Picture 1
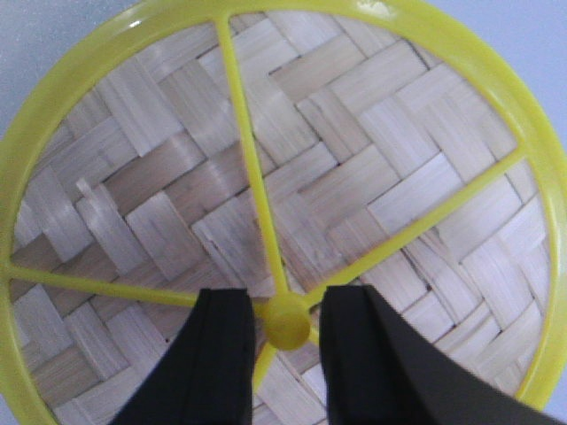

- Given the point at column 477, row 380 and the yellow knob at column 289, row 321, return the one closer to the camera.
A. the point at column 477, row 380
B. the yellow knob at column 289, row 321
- A
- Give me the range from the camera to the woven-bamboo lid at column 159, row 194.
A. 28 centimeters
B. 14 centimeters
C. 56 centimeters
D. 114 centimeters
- B
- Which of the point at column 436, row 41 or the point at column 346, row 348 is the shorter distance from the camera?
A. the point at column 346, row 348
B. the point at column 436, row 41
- A
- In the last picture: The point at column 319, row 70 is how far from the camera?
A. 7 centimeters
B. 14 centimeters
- B
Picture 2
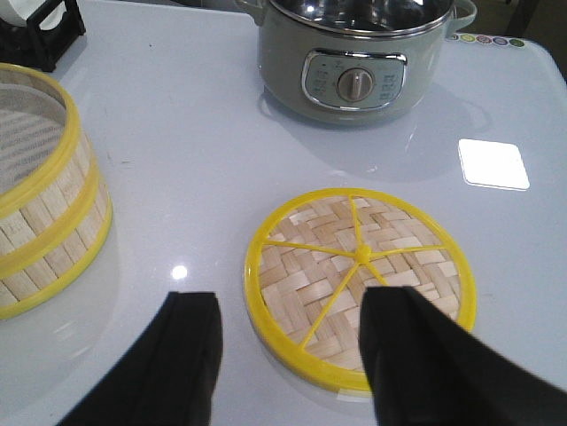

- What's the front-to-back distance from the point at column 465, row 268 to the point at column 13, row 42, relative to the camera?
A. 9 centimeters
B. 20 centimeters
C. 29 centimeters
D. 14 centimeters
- B
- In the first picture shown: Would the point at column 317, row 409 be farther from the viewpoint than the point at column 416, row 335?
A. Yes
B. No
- A
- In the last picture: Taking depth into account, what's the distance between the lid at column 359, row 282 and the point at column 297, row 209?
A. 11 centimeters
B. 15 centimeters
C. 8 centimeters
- A
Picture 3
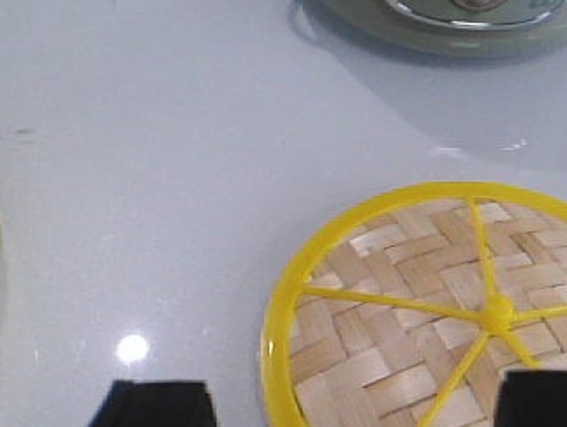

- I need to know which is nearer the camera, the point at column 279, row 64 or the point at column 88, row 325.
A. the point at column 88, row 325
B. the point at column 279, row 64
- A
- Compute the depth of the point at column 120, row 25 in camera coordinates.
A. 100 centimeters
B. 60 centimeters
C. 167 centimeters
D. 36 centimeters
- B
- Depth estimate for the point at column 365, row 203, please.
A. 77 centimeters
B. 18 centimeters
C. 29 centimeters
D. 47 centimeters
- D
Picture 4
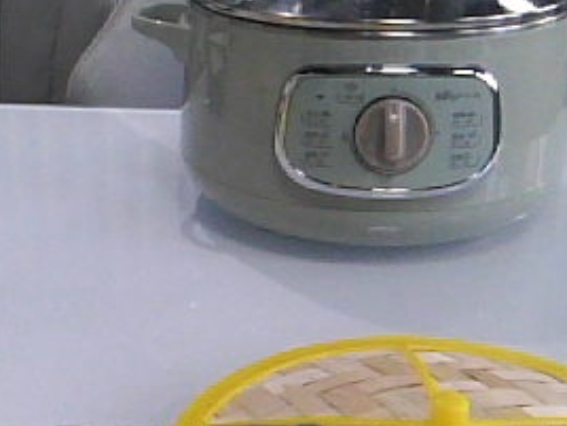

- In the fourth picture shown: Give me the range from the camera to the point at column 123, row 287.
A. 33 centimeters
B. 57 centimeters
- B
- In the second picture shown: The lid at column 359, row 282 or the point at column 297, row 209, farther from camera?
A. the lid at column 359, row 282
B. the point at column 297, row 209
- B
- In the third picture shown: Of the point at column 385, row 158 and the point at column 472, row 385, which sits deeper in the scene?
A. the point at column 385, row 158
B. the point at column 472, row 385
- A
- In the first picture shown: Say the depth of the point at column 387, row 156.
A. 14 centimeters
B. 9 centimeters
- A
